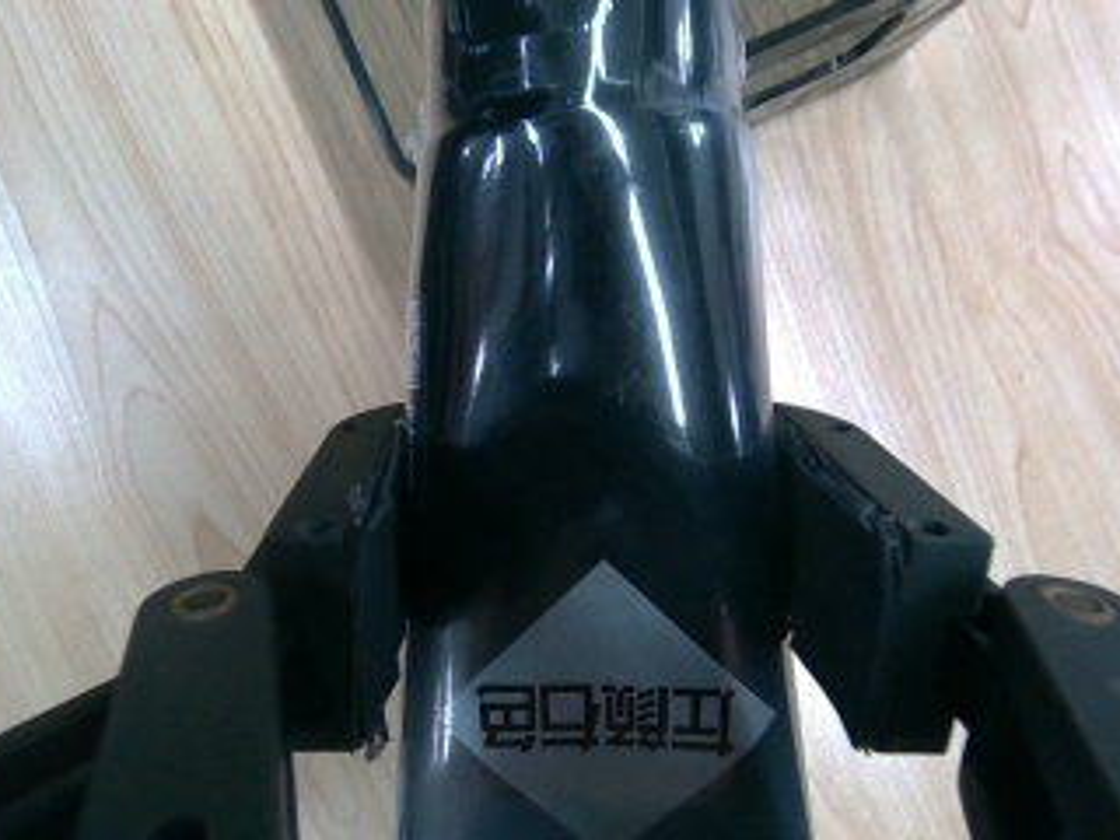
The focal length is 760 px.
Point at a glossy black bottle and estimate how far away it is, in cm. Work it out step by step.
Pixel: (593, 404)
Endpoints: (411, 420), (768, 420)
Span in the image = 768 - 411 = 357 px
Physical span ≈ 4.1 cm
Distance = focal length · physical span / span in the image = 760 · 4.1 / 357 = 8.7 cm
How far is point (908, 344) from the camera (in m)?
0.224
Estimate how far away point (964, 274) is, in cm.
22.4
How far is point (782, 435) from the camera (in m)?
0.092
